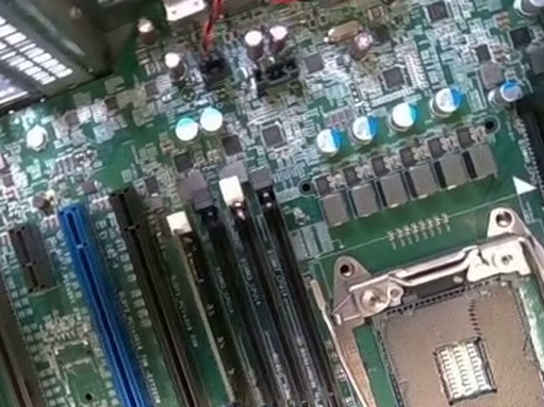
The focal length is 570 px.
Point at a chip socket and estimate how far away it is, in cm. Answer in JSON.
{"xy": [459, 351], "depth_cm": 20.1}
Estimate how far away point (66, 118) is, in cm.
21.2
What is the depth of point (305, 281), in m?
0.21
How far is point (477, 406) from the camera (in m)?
0.20
